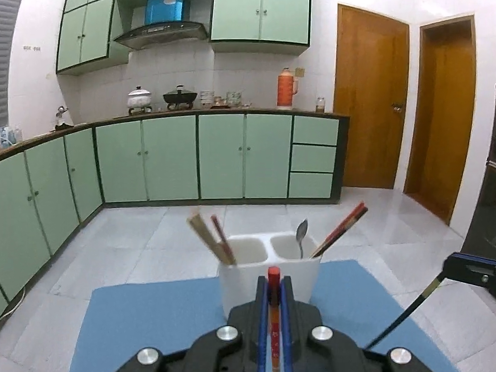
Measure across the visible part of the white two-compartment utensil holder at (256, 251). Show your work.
Physical span: about 14.2 cm
Opposite edges: (219, 279), (319, 264)
Apparent span = sqrt((319 - 219)^2 + (279 - 264)^2) = 101 px
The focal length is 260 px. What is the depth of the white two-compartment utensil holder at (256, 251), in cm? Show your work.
Depth = focal length * physical span / apparent span = 260 * 14.2 / 101 = 36.6 cm
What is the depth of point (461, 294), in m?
1.139
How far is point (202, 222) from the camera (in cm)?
26.0
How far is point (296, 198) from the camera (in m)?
2.164
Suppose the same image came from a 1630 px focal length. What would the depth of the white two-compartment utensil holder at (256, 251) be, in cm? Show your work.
Depth = focal length * physical span / apparent span = 1630 * 14.2 / 101 = 229.2 cm
